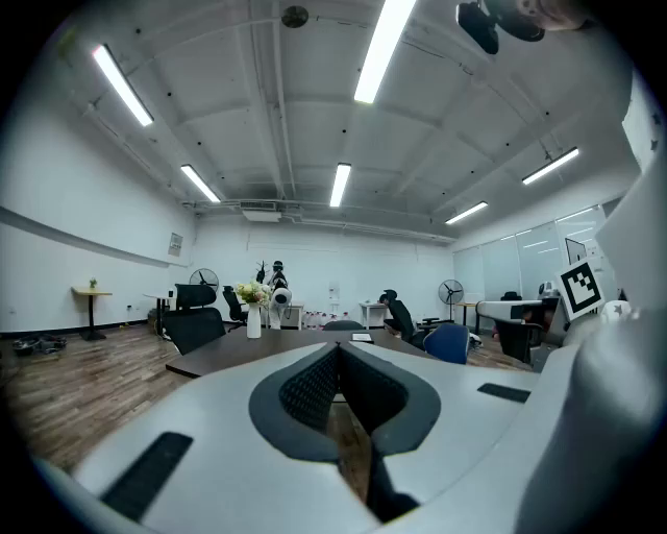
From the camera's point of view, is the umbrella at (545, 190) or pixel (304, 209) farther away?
Not in frame.
Give a pixel on any table, and its distance along the optical axis in m.
(225, 354), 0.61 m
